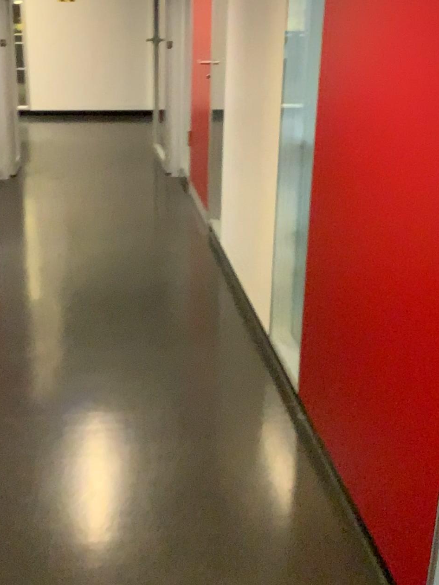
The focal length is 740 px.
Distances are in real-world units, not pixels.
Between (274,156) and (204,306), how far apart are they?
831 millimetres

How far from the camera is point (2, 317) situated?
3452 millimetres

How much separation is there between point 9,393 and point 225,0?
2335mm

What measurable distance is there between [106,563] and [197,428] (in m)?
0.70

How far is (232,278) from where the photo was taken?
397 centimetres

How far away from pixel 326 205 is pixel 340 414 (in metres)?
0.65

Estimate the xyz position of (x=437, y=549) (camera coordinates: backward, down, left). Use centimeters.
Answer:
(-171, 56, -48)

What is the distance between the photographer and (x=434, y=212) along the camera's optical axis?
159 centimetres

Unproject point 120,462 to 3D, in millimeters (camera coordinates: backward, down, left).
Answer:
(-2436, 547, 319)

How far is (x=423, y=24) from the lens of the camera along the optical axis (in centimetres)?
157

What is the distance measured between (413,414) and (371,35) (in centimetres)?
95

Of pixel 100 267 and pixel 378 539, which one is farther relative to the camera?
pixel 100 267

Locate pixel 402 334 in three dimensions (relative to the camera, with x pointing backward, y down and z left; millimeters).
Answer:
(-1798, 97, -432)

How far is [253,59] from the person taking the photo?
3.53m

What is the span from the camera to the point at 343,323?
7.38 ft

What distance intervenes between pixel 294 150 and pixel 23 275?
179 centimetres

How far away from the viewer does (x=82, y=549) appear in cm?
207

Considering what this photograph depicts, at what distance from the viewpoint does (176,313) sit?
11.7ft

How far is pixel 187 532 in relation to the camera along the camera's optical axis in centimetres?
216
